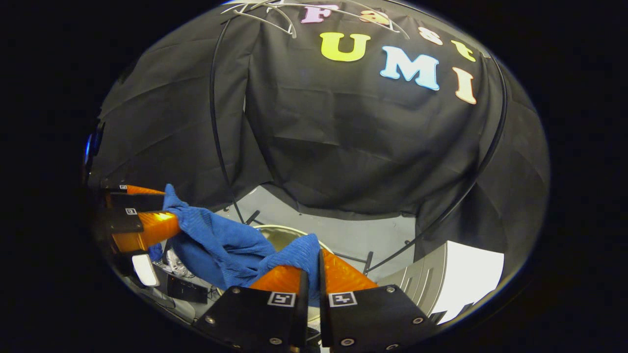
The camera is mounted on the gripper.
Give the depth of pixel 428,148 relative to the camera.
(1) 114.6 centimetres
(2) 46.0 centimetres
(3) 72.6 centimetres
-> 3
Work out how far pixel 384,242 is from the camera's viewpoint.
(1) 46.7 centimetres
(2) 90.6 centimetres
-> 2
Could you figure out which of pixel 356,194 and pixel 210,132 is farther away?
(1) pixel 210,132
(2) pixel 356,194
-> 2
